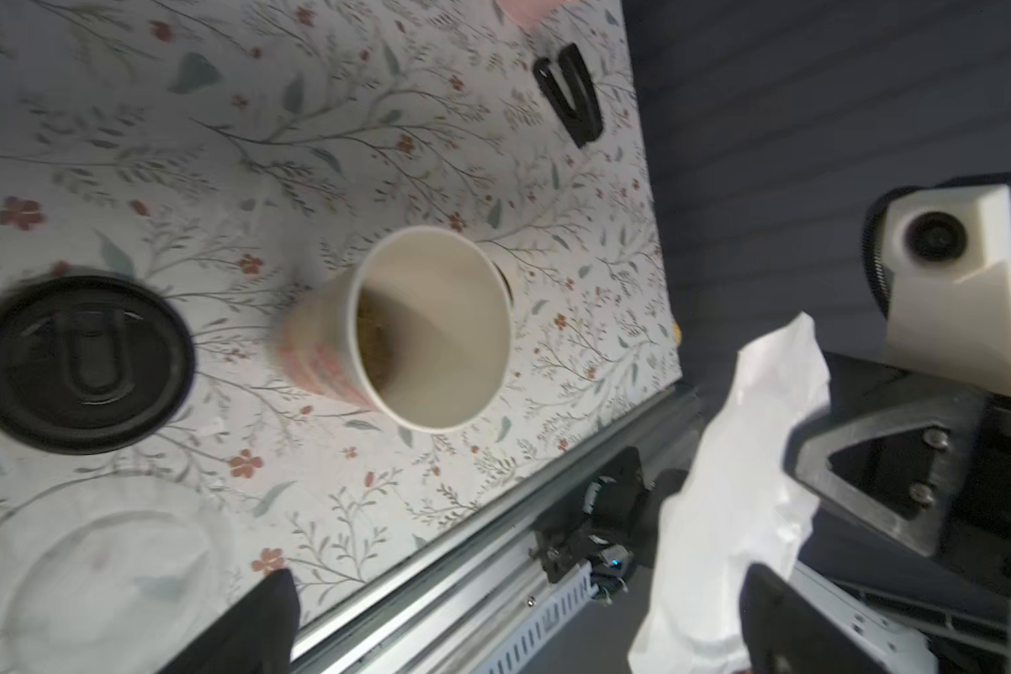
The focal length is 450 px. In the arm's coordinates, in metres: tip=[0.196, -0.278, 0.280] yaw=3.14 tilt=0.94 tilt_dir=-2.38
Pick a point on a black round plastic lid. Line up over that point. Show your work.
Black round plastic lid: at (81, 356)
Going straight down, the gripper lands at: (223, 461)
Error right in the image ≈ -0.070 m
Error up in the image ≈ 0.057 m
Image right, in the arm's axes = (cos(yaw), sin(yaw)) = (cos(3.14), sin(3.14)) = (-1.000, 0.002)
Image up, in the arm's axes = (-sin(yaw), cos(yaw)) = (-0.002, -1.000)
Move = error right · image right + error up · image up = -0.070 · (-1.000, 0.002) + 0.057 · (-0.002, -1.000) = (0.070, -0.057) m
New position = tip + move = (0.196, -0.278) + (0.070, -0.057) = (0.266, -0.335) m
Distance to move = √(0.070² + (-0.057)²) = 0.090 m
Lined up before the move (within 0.02 m)? 0.090 ≥ 0.02, so no
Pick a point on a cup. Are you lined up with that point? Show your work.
Cup: at (425, 287)
Going straight down, the gripper lands at: (223, 461)
Error right in the image ≈ 0.066 m
Error up in the image ≈ 0.094 m
Image right, in the arm's axes = (cos(yaw), sin(yaw)) = (cos(3.14), sin(3.14)) = (-1.000, 0.002)
Image up, in the arm's axes = (-sin(yaw), cos(yaw)) = (-0.002, -1.000)
Move = error right · image right + error up · image up = 0.066 · (-1.000, 0.002) + 0.094 · (-0.002, -1.000) = (-0.066, -0.094) m
New position = tip + move = (0.196, -0.278) + (-0.066, -0.094) = (0.130, -0.372) m
Distance to move = √((-0.066)² + (-0.094)²) = 0.115 m
Lined up (within 0.02 m)? 0.115 ≥ 0.02, so no
